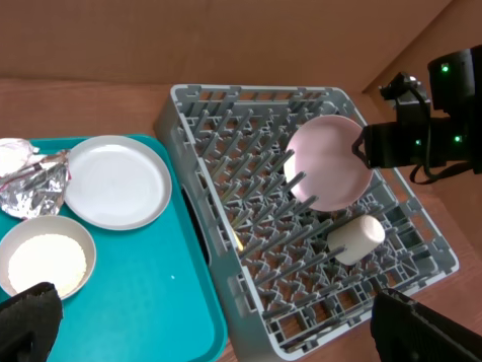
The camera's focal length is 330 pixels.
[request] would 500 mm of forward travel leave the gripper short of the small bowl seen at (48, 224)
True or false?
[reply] False.
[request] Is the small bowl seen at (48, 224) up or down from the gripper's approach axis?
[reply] It's down in the gripper's frame.
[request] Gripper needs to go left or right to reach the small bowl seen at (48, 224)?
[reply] Going by the photo, left.
